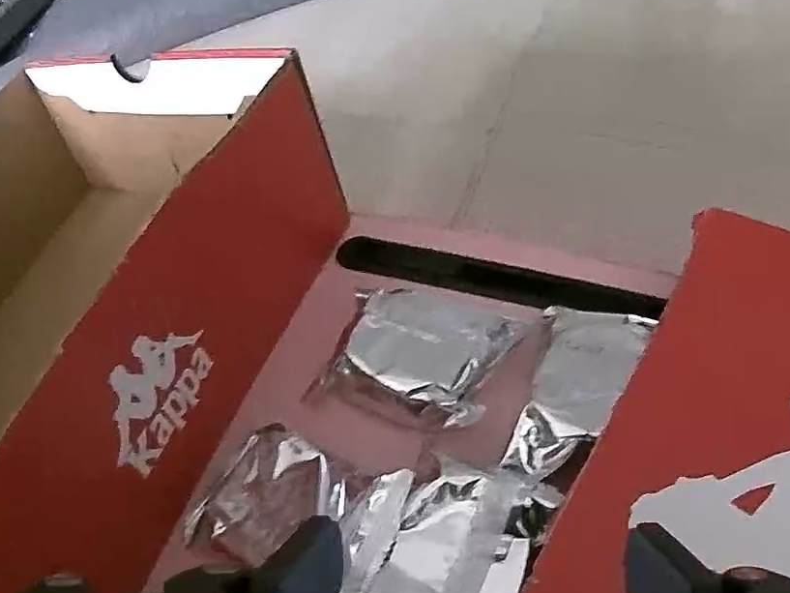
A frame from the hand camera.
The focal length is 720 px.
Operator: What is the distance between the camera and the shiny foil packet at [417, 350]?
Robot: About 31.4 cm.
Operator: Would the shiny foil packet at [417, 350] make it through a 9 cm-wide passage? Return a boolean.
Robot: True
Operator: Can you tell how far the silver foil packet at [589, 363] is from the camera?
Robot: About 30.3 cm.
